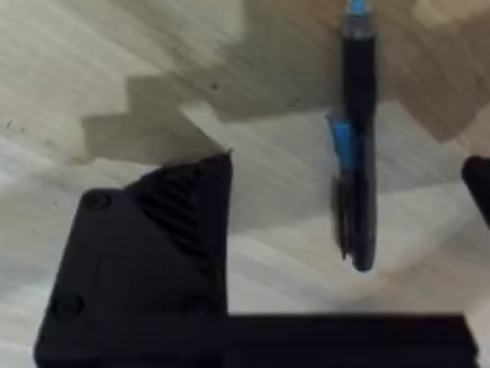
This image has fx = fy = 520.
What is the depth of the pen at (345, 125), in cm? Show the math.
Real size ≈ 1.6 cm
Edges: (329, 125), (374, 125)
Size in the image = 374 − 329 = 45 px
Distance from the camera = focal length × real size ÷ size in the image = 520 × 1.6 ÷ 45 = 18.5 cm
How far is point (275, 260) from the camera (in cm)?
24.8
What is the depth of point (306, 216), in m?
0.233
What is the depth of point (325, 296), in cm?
27.4
